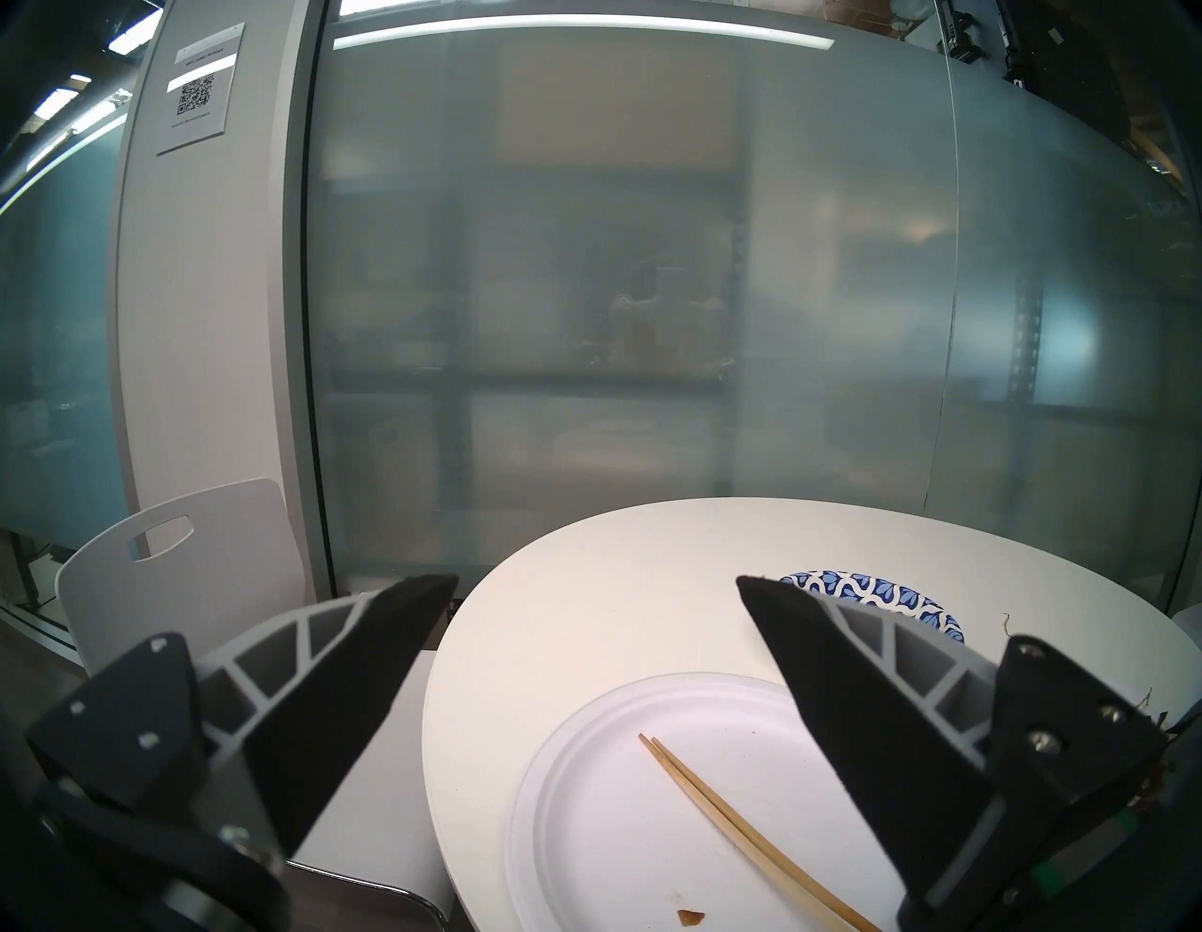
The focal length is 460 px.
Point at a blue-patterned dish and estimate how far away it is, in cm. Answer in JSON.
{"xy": [857, 587], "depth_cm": 47.2}
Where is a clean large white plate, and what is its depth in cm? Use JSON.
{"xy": [611, 849], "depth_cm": 23.2}
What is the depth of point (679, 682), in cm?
35.2
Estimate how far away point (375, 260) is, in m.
0.868
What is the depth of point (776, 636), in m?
0.092
